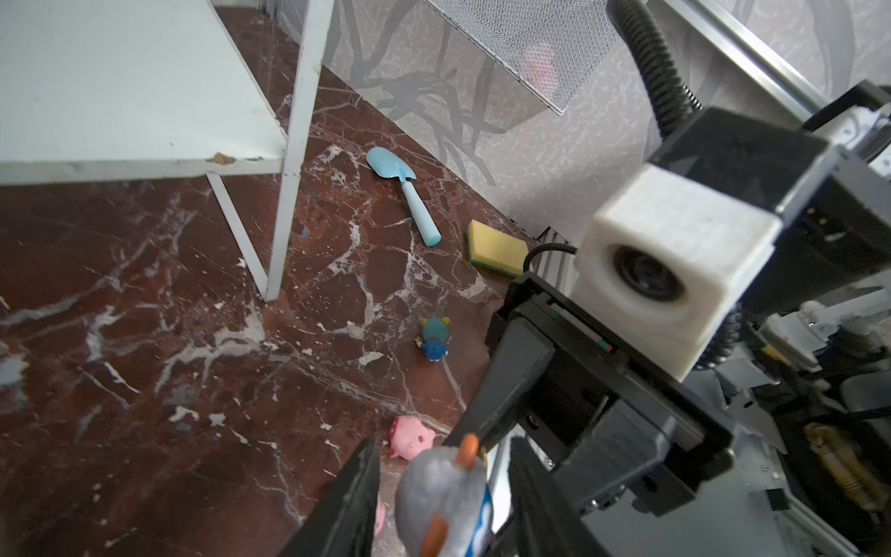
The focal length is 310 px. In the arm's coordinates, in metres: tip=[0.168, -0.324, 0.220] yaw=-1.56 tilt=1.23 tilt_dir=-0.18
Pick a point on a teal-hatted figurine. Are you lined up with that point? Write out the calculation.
Teal-hatted figurine: pixel (434, 335)
Going straight down, the gripper lands at: (441, 457)
Error right in the image ≈ 0.089 m, ignoring height (the point only appears left of the landing spot because of the viewpoint)
Error up in the image ≈ 0.166 m
Image right, in the arm's axes = (cos(yaw), sin(yaw)) = (cos(-1.56), sin(-1.56)) = (0.011, -1.000)
Image up, in the arm's axes = (-sin(yaw), cos(yaw)) = (1.000, 0.011)
Move = error right × image right + error up × image up = 0.089 × (0.011, -1.000) + 0.166 × (1.000, 0.011) = (0.167, -0.087) m
Goal = tip + move = (0.168, -0.324) + (0.167, -0.087) = (0.335, -0.411) m
Length of the move = √(0.167² + (-0.087)²) = 0.188 m
Lined up (within 0.02 m)? 0.188 ≥ 0.02, so no
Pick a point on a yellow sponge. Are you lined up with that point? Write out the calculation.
Yellow sponge: pixel (496, 250)
Going straight down, the gripper lands at: (441, 457)
Error right in the image ≈ 0.197 m
Error up in the image ≈ 0.339 m
Image right, in the arm's axes = (cos(yaw), sin(yaw)) = (cos(-1.56), sin(-1.56)) = (0.011, -1.000)
Image up, in the arm's axes = (-sin(yaw), cos(yaw)) = (1.000, 0.011)
Move = error right × image right + error up × image up = 0.197 × (0.011, -1.000) + 0.339 × (1.000, 0.011) = (0.341, -0.193) m
Goal = tip + move = (0.168, -0.324) + (0.341, -0.193) = (0.509, -0.517) m
Length of the move = √(0.341² + (-0.193)²) = 0.392 m
Lined up (within 0.02 m)? 0.392 ≥ 0.02, so no
